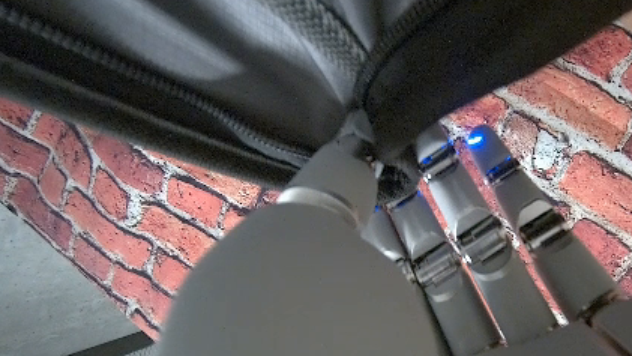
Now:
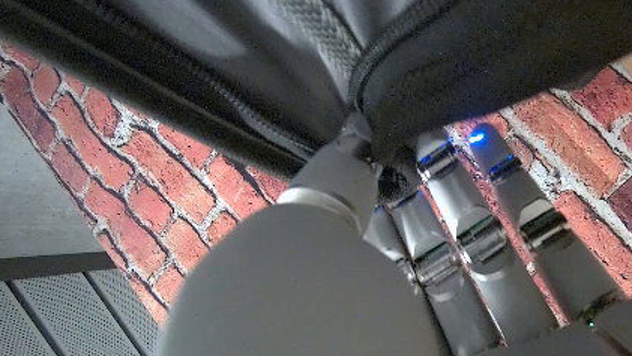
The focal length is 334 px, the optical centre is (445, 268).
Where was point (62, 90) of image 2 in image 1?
[70, 187]
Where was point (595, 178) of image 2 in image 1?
[604, 132]
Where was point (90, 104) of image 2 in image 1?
[99, 193]
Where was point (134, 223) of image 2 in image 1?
[162, 295]
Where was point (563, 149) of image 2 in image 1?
[566, 112]
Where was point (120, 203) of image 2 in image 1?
[146, 280]
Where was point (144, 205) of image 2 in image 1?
[169, 275]
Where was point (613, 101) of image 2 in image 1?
[606, 51]
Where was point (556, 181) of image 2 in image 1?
[566, 145]
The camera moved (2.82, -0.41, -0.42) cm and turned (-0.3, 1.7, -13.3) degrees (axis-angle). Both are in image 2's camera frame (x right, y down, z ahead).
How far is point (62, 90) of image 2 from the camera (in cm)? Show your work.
Match in image 1: (70, 187)
Lens distortion: small, but non-square pixels can throw off triangulation
Depth by eye ≈ 58.9 cm
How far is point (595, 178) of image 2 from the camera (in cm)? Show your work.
Match in image 1: (604, 132)
Lens distortion: small, but non-square pixels can throw off triangulation
Depth by eye ≈ 45.3 cm
